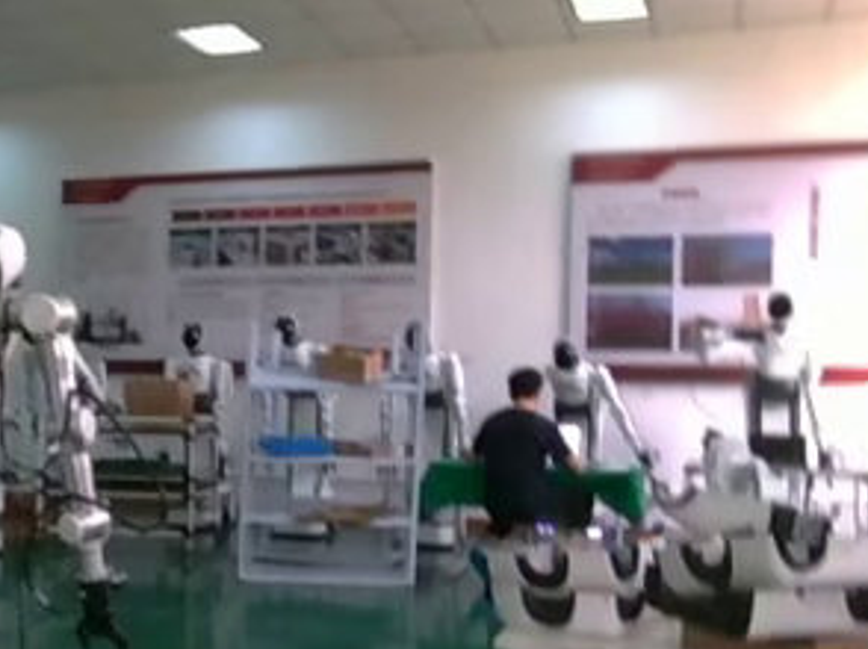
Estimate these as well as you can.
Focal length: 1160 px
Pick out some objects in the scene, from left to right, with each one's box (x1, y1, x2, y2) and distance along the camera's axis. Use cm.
wall poster board: [62, 162, 431, 369], 694.1 cm
cardboard box: [124, 375, 195, 419], 672.7 cm
ceiling light panel: [177, 24, 263, 56], 674.2 cm
white metal shelf rack: [236, 336, 425, 587], 584.5 cm
cardboard box: [319, 345, 384, 384], 600.8 cm

